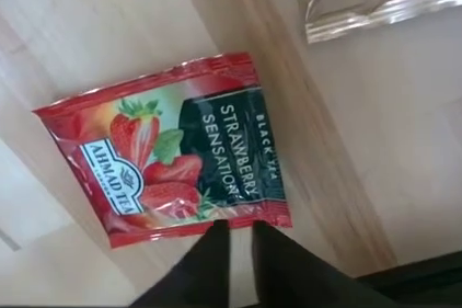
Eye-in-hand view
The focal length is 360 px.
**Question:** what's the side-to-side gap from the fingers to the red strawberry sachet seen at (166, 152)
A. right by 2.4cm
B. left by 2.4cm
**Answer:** B

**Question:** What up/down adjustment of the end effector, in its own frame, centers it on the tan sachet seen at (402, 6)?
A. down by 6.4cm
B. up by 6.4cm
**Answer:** B

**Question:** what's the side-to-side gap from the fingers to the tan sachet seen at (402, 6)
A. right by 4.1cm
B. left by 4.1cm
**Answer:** A

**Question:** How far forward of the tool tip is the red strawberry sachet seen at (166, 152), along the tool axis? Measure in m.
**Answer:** 0.021m

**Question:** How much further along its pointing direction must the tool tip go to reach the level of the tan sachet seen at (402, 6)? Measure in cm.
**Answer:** 0.6cm

